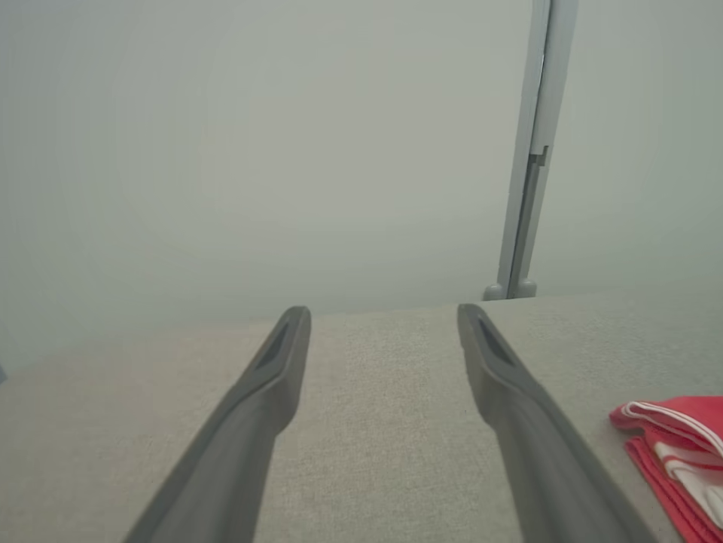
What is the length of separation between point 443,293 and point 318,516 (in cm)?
56.3

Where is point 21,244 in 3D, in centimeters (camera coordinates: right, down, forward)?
(-53.1, -4.2, 60.2)

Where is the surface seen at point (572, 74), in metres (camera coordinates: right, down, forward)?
(0.350, -0.328, 0.585)

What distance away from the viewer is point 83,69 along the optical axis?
0.522m

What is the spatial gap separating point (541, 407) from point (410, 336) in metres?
0.297

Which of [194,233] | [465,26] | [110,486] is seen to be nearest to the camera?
[110,486]

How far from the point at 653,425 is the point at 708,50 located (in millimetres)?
737

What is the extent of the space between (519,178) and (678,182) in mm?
343

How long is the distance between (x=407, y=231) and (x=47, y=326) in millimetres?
649

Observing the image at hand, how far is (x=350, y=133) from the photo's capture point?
590mm

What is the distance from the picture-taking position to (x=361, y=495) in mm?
209

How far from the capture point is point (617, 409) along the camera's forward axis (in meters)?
0.232

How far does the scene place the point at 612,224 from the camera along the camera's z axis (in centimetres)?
69.8

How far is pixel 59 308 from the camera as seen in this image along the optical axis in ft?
2.132

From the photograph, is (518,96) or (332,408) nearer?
(332,408)

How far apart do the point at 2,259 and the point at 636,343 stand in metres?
0.881

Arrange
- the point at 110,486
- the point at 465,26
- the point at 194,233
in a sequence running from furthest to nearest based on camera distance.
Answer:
the point at 194,233, the point at 465,26, the point at 110,486

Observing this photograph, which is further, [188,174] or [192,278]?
[192,278]

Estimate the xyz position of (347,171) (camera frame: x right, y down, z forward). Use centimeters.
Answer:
(-2.1, -16.3, 61.3)

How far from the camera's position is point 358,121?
1.917ft

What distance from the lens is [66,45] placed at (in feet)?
1.668

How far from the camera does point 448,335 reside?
0.359 metres

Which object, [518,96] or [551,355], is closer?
[551,355]
